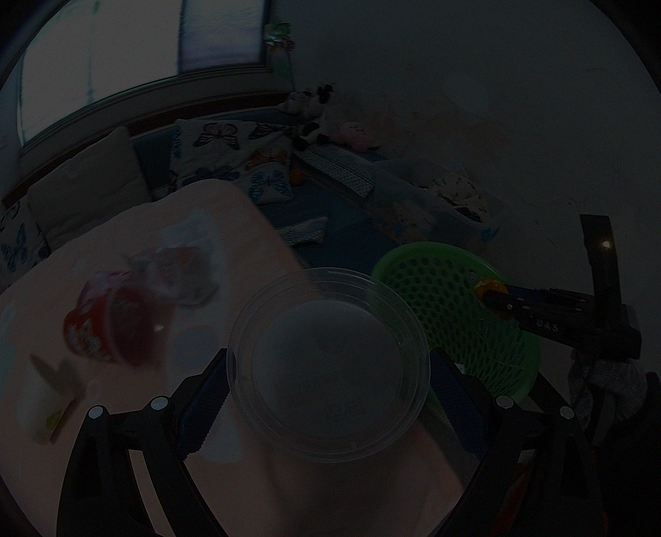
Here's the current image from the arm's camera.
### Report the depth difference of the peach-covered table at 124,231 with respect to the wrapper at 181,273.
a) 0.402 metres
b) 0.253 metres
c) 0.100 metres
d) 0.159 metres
c

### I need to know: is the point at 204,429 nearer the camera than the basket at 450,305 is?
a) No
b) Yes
b

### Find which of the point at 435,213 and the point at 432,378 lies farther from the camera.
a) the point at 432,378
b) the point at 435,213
b

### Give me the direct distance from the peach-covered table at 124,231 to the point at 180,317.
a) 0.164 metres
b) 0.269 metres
b

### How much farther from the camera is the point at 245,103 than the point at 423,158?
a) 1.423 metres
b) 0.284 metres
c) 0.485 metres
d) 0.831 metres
b

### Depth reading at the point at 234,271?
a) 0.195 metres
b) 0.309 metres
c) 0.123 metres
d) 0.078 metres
b

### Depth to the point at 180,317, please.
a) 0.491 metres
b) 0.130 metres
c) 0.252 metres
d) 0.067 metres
c

